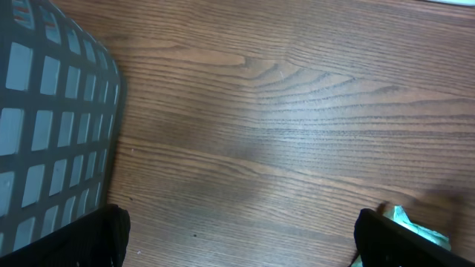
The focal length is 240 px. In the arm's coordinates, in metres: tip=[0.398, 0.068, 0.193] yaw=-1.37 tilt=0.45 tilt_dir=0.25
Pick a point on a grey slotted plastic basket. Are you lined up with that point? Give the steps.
Grey slotted plastic basket: pixel (63, 87)
Going straight down, the gripper lands at: (241, 161)
Error right in the image ≈ -0.124 m
Error up in the image ≈ 0.064 m
Image right, in the arm's axes = (cos(yaw), sin(yaw)) = (cos(-1.37), sin(-1.37)) = (0.199, -0.980)
Image up, in the arm's axes = (-sin(yaw), cos(yaw)) = (0.980, 0.199)
Move = error right × image right + error up × image up = -0.124 × (0.199, -0.980) + 0.064 × (0.980, 0.199) = (0.038, 0.134) m
New position = tip + move = (0.398, 0.068) + (0.038, 0.134) = (0.436, 0.202) m
Length of the move = √(0.038² + 0.134²) = 0.139 m
Lined up (within 0.02 m)? 0.139 ≥ 0.02, so no
